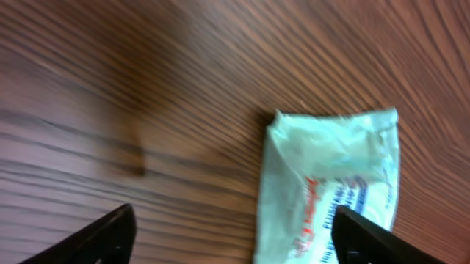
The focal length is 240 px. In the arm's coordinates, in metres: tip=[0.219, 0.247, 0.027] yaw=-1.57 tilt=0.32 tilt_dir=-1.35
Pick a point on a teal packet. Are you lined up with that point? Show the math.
Teal packet: at (332, 155)
Going straight down, the gripper lands at: (212, 174)
Offset right in the image ≈ 0.069 m
Offset up in the image ≈ 0.005 m
Image right, in the arm's axes = (cos(yaw), sin(yaw)) = (cos(-1.57), sin(-1.57)) = (0.001, -1.000)
Image up, in the arm's axes = (-sin(yaw), cos(yaw)) = (1.000, 0.001)
Move = offset right * image right + offset up * image up = 0.069 * (0.001, -1.000) + 0.005 * (1.000, 0.001) = (0.005, -0.069) m
New position = tip + move = (0.219, 0.247) + (0.005, -0.069) = (0.224, 0.178) m
Length of the move = sqrt(0.005^2 + (-0.069)^2) = 0.069 m
Lined up (within 0.02 m)? 0.069 >= 0.02, so no
